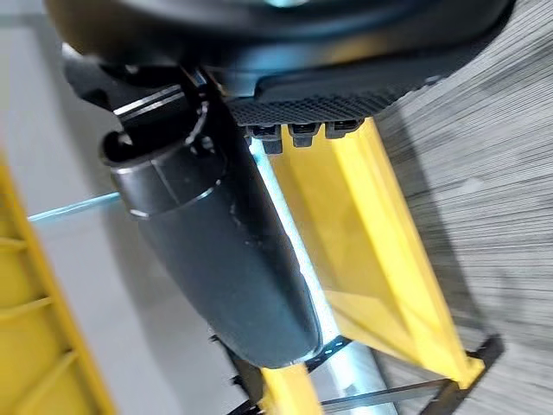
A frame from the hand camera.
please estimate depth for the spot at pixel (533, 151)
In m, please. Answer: Roughly 0.534 meters
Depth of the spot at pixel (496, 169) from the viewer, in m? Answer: Roughly 0.598 meters
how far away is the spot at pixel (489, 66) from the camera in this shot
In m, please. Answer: Roughly 0.552 meters
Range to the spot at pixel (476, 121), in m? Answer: Roughly 0.603 meters
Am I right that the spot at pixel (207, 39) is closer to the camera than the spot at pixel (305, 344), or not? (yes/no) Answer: Yes
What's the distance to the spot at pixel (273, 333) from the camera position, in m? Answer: Roughly 0.081 meters
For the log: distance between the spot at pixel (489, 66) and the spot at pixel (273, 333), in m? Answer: Roughly 0.743 meters
